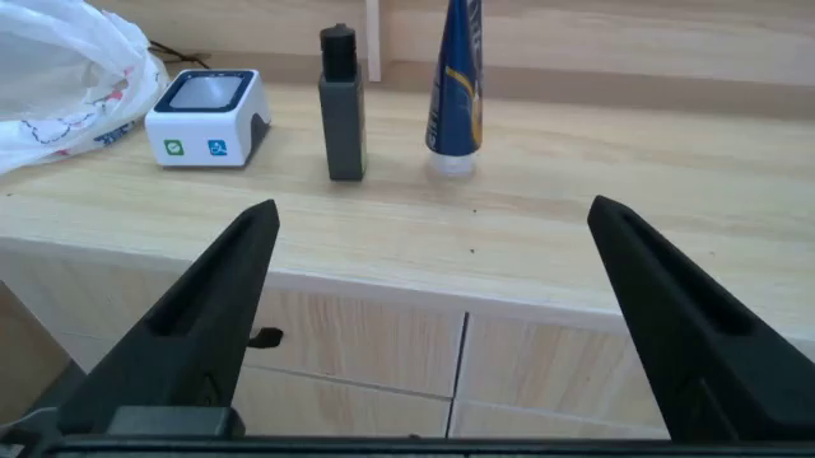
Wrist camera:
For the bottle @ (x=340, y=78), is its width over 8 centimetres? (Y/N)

N

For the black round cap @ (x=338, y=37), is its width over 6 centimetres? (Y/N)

N

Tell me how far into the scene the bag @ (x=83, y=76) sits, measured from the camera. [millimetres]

It's 628 millimetres away.

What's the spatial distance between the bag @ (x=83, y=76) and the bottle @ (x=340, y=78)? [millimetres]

It comes to 514 millimetres.

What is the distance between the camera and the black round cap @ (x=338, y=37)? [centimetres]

I'd estimate 34.6 centimetres.

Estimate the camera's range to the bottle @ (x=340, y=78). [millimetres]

About 366 millimetres from the camera.

